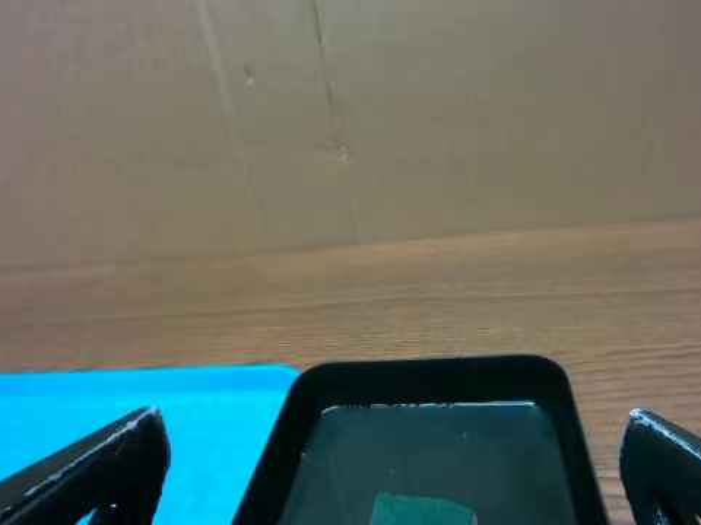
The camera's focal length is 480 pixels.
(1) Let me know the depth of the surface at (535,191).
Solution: 57.8cm
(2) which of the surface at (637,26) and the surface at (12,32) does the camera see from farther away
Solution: the surface at (12,32)
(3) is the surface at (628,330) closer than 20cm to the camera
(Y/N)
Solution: N
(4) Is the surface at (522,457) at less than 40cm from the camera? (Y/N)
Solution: Y
